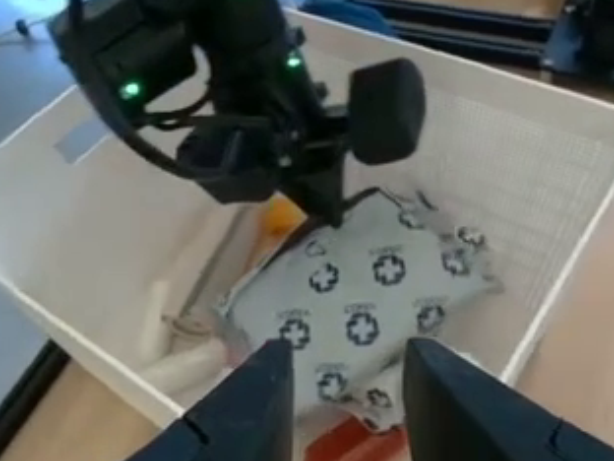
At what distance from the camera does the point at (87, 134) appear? 0.493 m
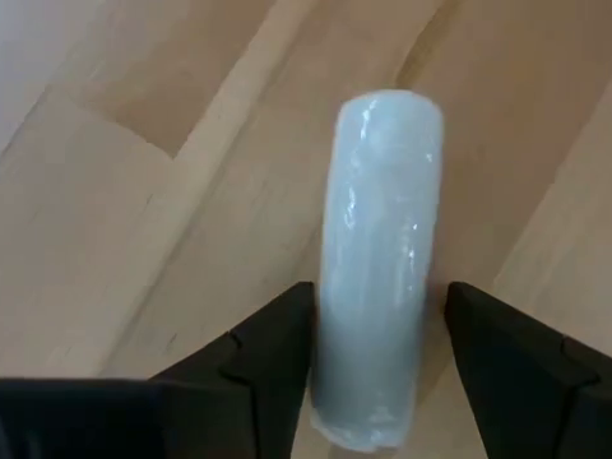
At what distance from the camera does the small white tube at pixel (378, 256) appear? 0.092 m
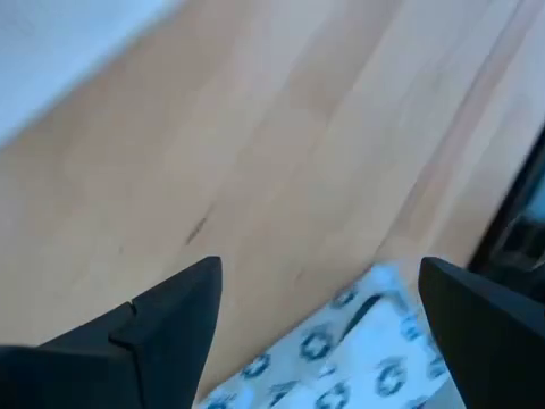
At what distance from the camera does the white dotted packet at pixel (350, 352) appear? 0.238 m
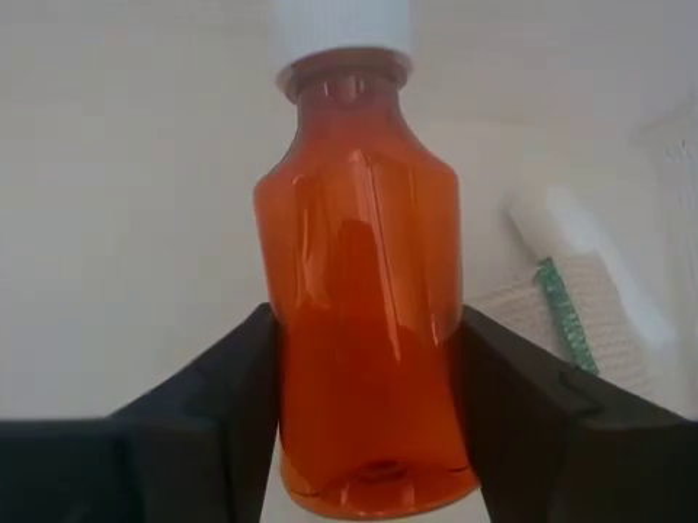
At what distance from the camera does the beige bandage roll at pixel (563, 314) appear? 0.164 m
